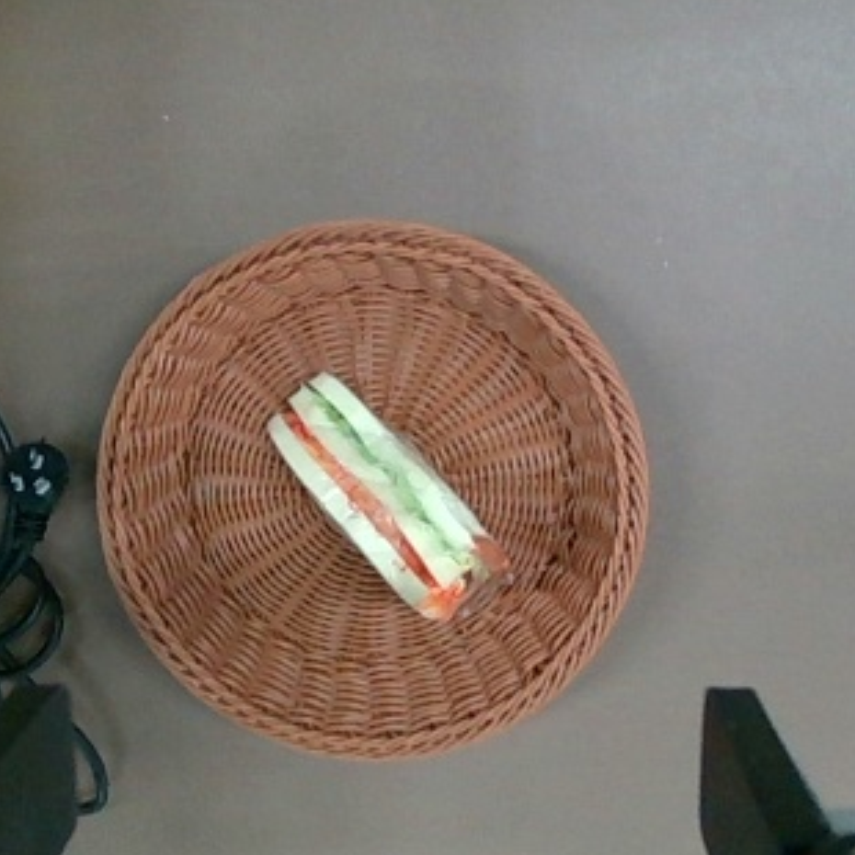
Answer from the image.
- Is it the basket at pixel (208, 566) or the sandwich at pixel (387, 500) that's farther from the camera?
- The basket
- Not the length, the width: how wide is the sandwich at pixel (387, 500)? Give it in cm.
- 5.2 cm
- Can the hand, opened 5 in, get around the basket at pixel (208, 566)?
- No
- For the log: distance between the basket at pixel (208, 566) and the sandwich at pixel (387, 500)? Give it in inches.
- 5.8 in
